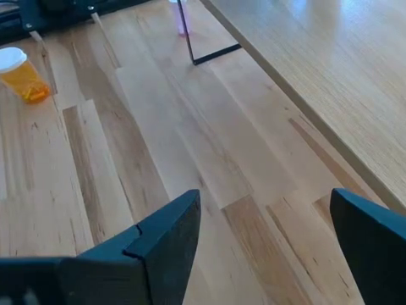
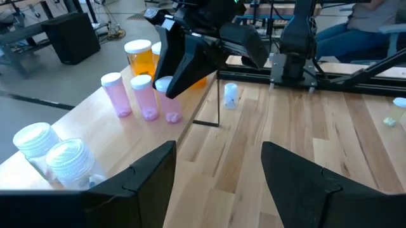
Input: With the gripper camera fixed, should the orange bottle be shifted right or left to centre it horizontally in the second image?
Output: right
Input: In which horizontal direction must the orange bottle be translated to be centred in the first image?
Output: right
